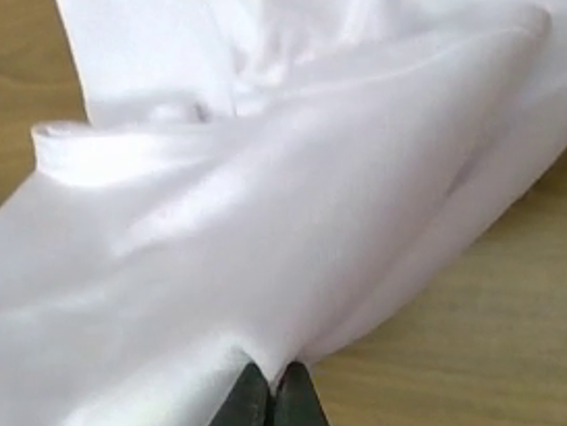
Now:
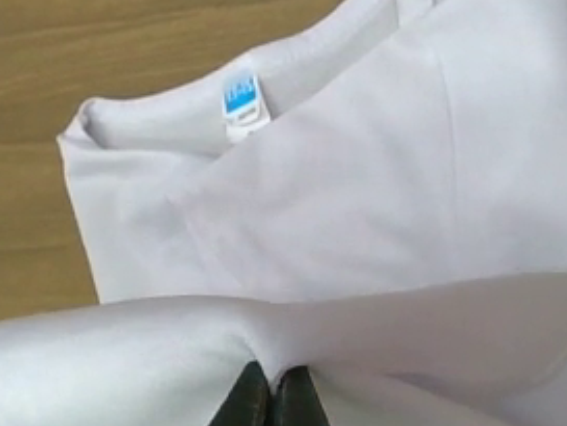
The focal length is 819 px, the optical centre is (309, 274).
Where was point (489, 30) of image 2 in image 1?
out of view
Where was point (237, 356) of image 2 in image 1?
moved
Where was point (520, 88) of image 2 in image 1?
out of view
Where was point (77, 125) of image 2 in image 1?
out of view
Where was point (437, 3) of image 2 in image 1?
out of view
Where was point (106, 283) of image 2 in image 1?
out of view
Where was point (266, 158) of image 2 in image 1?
out of view
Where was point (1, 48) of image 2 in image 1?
out of view
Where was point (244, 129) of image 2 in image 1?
out of view
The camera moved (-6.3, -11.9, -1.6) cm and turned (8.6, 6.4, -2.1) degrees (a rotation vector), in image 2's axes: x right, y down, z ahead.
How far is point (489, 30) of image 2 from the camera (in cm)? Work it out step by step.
Same point in image 1: out of view, so can't triangulate
Depth ≈ 30.6 cm
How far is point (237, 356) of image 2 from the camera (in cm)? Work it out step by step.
Same point in image 1: it moved, so can't triangulate
Depth ≈ 14.8 cm
